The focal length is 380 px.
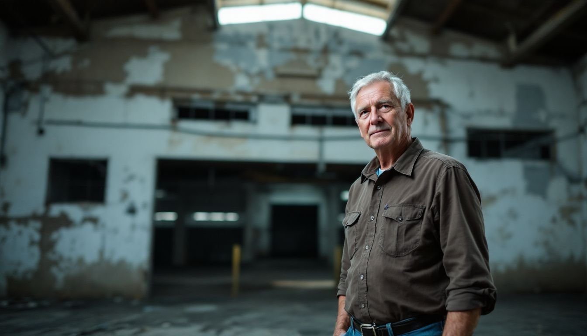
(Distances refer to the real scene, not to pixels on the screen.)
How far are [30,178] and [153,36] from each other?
400cm

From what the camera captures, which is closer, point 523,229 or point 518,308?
point 518,308

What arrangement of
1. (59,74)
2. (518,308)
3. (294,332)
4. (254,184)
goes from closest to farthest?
(294,332)
(518,308)
(59,74)
(254,184)

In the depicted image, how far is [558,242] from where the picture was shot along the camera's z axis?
8.78 m

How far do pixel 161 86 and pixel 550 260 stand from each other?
31.8 feet

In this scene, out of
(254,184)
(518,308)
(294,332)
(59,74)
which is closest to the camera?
(294,332)

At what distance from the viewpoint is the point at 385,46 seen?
9250 millimetres

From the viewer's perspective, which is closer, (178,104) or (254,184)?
(178,104)

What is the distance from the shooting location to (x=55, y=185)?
837 centimetres

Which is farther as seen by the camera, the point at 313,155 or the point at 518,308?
the point at 313,155

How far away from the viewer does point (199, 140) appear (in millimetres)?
8406

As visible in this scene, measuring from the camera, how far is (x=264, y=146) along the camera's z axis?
8.53m

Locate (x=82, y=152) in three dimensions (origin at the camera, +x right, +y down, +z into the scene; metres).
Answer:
(-4.48, -0.34, 8.05)

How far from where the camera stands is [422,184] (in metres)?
1.54

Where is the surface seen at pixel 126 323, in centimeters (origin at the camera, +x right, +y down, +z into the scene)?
(-250, 232, 569)

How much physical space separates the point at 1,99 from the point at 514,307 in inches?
427

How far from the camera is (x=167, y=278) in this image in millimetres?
11492

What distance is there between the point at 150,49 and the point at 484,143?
8193mm

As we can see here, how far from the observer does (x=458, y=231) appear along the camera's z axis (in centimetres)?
137

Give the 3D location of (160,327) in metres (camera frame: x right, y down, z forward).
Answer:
(-1.91, 2.29, 5.44)

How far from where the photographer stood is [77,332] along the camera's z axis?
201 inches

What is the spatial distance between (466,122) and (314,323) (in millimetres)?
6129

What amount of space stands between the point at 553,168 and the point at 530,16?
3.55 metres
